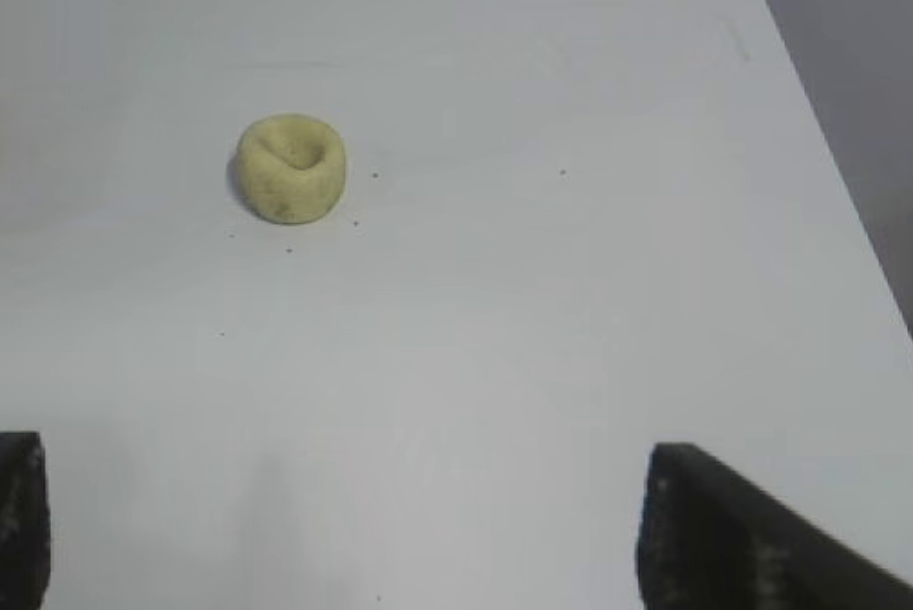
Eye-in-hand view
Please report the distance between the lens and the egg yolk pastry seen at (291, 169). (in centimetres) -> About 45.8 centimetres.
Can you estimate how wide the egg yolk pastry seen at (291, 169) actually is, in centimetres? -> About 6.0 centimetres.
